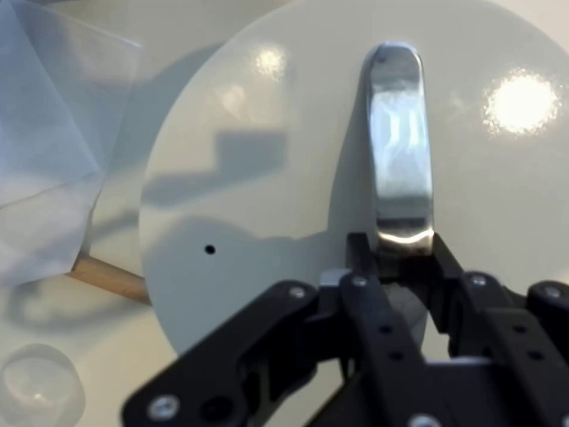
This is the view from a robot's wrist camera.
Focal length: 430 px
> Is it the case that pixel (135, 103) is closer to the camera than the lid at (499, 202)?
no
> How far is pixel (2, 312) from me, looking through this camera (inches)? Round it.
about 13 inches
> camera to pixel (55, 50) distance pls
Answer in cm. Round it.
about 29 centimeters
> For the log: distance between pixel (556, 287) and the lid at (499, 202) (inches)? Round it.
about 3 inches
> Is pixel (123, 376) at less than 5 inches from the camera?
no
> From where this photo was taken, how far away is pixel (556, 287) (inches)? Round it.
about 5 inches
